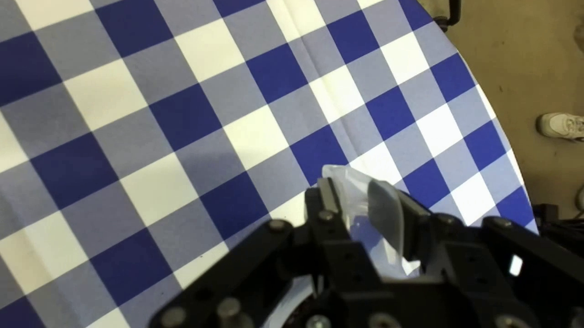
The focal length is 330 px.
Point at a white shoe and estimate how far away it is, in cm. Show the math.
Pixel: (563, 125)
Opposite edges: (559, 138), (562, 113)
Apparent span = sqrt((562 - 559)^2 + (138 - 113)^2) = 25 px
Real span ≈ 11.6 cm
Distance from the camera = focal length * real span / apparent span = 330 * 11.6 / 25 = 153.1 cm
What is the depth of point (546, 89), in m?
1.55
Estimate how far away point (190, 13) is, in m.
0.28
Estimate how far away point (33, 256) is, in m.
0.23
